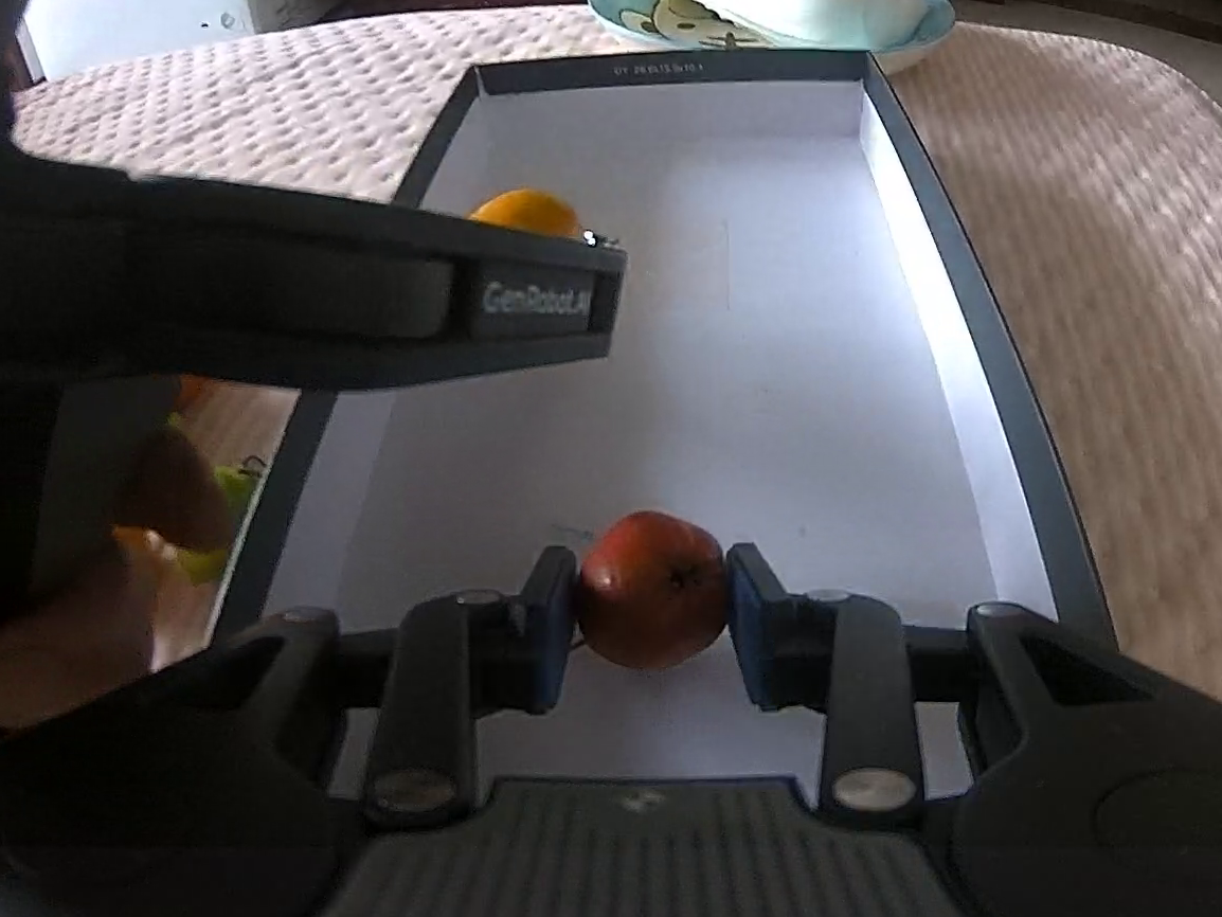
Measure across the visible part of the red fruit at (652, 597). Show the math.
True span ~ 2.7 cm
Edge pixels: (652, 511), (652, 669)
Span in the image = 669 - 511 = 158 px
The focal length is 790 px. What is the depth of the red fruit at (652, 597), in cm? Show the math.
Distance = focal length * true span / span in the image = 790 * 2.7 / 158 = 13.5 cm
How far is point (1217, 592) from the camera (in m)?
0.17
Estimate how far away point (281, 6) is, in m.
1.67
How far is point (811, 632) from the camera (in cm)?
9.5
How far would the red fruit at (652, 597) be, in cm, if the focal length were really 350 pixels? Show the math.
Distance = focal length * true span / span in the image = 350 * 2.7 / 158 = 6.0 cm
